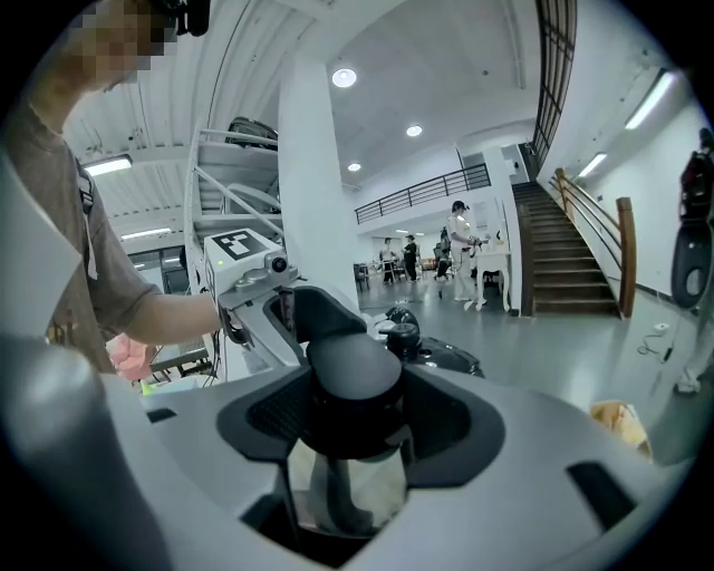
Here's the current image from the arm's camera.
Operator: How far is the surface at <369, 174> from me, looking through this camera? Answer in a sentence.
Robot: The surface at <369, 174> appears at a camera distance of 6.80 metres.
Operator: Report the depth value at the surface at <425, 142>. Answer in a sentence.
Robot: The camera is separated from the surface at <425, 142> by 4.89 metres.
Operator: depth of the surface at <220, 154>
Answer in a sentence.
Robot: From the viewpoint of this photo, the surface at <220, 154> is 0.65 metres away.
Operator: How much depth separates the surface at <464, 316> from the surface at <367, 230>? Answer in a sentence.
Robot: Along the optical axis, the surface at <367, 230> is offset behind the surface at <464, 316> by 5.50 metres.
Operator: If I'm looking through this camera, how far away is the surface at <373, 225>? Answer in a sentence.
Robot: The scene depth at the surface at <373, 225> is 7.27 metres.
